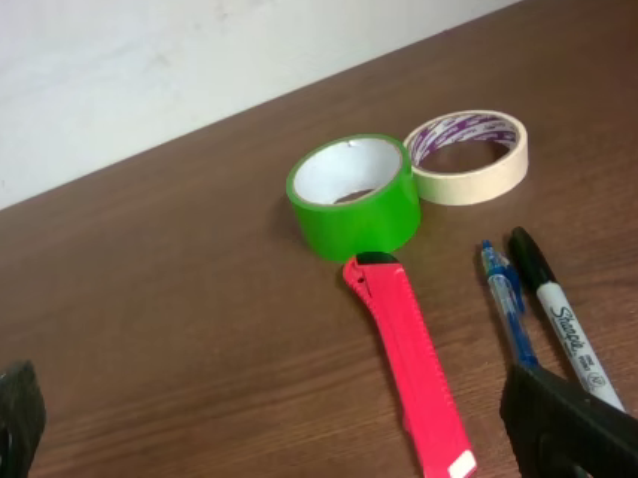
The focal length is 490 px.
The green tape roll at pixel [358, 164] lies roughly 0.30 metres from the fingertips.
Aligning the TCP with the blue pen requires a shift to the right.
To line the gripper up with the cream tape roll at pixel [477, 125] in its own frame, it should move 0.16 metres to the right and 0.03 metres down.
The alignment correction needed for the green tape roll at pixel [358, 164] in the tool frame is 0.06 metres to the right and 0.05 metres down.
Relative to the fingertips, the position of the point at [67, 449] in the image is lower.
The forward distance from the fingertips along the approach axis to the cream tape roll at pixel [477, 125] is 0.31 metres.
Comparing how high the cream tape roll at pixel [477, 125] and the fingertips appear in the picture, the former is higher.
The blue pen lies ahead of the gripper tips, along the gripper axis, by 0.15 metres.
